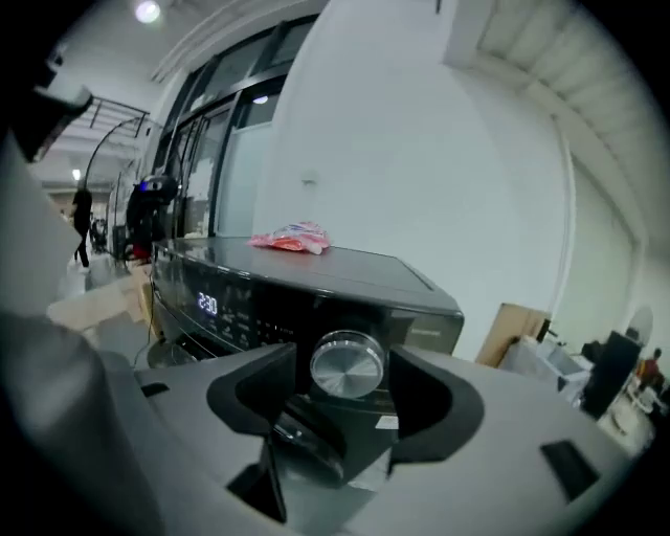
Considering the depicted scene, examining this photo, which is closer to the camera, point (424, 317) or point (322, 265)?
point (424, 317)

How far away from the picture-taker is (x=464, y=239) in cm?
72.9

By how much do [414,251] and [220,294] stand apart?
0.856m

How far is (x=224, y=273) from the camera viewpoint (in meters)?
0.154

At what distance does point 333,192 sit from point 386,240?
40.7cm

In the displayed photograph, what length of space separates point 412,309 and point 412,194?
2.732 ft

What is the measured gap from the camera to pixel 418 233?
2.579 feet

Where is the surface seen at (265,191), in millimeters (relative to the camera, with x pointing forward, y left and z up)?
(934, 484, 510)

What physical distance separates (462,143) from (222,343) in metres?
1.271

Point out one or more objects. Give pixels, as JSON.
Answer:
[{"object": "silver dial", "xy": [348, 365]}]

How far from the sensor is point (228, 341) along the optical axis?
16.3 cm

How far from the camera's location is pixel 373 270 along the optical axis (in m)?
0.214

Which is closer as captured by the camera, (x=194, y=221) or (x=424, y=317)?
(x=424, y=317)

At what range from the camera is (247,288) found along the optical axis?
0.488ft

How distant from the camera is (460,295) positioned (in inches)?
30.68

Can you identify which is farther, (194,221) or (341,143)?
(194,221)

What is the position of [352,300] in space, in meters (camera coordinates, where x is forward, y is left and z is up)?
(0.132, -0.012, -0.028)

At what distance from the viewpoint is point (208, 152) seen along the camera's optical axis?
1.367 m
